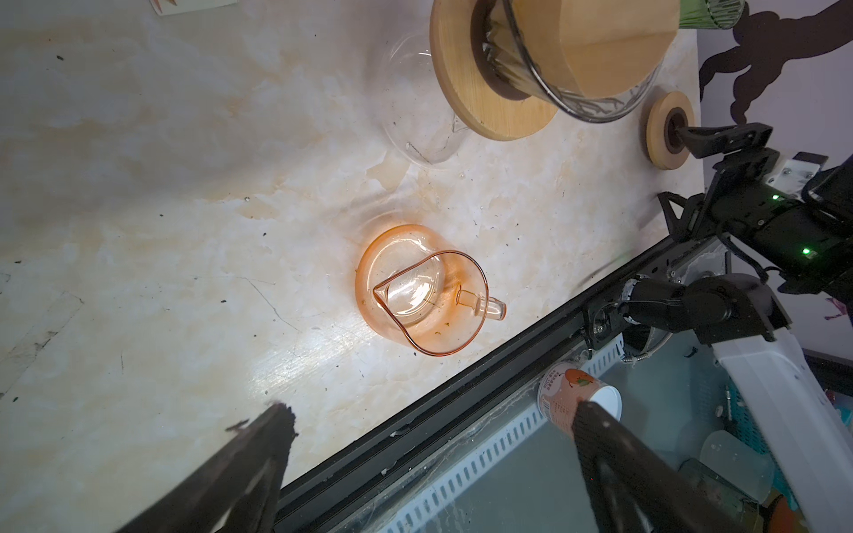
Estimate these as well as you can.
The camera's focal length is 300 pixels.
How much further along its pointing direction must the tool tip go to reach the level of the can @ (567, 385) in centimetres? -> 19.4 cm
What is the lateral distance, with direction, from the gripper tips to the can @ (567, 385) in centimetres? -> 16.8 cm right
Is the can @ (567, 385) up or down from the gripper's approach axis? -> down
